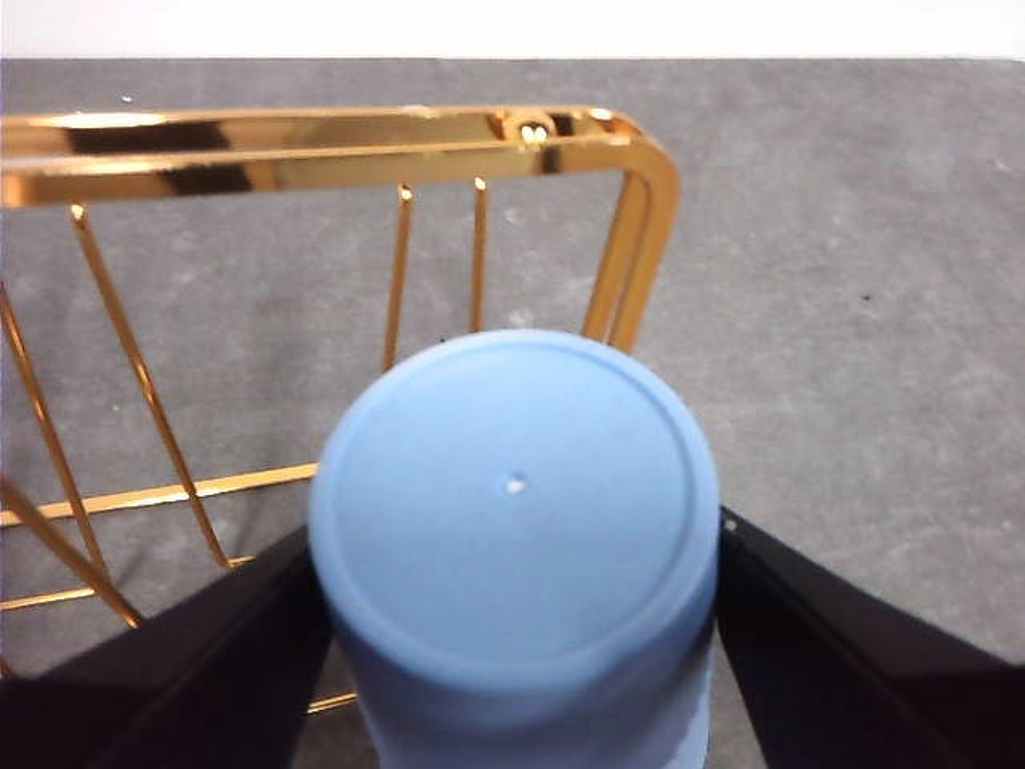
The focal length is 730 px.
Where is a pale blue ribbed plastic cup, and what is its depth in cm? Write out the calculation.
Location: (514, 503)
Endpoints: (311, 549), (715, 549)
Size in the image = 715 - 311 = 404 px
Physical size ≈ 5.2 cm
Depth = focal length × physical size / size in the image = 730 × 5.2 / 404 = 9.4 cm
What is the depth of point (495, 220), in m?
0.409
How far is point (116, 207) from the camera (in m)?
0.392
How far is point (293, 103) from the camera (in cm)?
48.5
